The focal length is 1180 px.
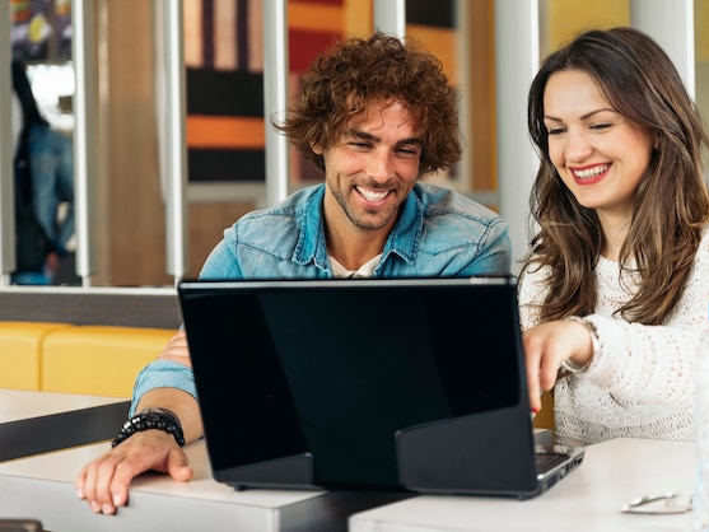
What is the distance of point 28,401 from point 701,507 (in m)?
1.57

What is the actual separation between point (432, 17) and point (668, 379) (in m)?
5.64

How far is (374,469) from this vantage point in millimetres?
1311

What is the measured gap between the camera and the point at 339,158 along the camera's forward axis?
2.24m

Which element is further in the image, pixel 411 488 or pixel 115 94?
pixel 115 94

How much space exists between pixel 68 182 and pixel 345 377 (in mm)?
3330

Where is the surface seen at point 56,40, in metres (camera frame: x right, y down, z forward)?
(-1.11, -0.84, 4.42)

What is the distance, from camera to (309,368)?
1305 millimetres

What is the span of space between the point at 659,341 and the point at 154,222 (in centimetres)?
475

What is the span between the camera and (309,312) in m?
1.30

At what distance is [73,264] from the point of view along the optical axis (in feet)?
14.0

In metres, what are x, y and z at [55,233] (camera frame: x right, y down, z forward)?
(-1.11, -0.12, 4.41)

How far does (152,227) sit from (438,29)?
2053 millimetres

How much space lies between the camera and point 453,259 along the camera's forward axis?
2223 mm

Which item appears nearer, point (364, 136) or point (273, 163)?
point (364, 136)

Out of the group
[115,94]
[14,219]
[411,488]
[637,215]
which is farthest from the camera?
[115,94]

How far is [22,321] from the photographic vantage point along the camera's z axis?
12.0 ft

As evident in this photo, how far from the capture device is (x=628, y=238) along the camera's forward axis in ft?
6.74

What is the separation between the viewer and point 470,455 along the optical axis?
1262 mm

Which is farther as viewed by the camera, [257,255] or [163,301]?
[163,301]

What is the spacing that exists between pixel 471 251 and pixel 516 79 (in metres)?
0.75

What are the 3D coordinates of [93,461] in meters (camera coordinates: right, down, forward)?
(-0.34, 0.26, 1.55)

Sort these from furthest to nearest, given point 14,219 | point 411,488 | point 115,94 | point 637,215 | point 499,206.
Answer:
point 115,94, point 14,219, point 499,206, point 637,215, point 411,488
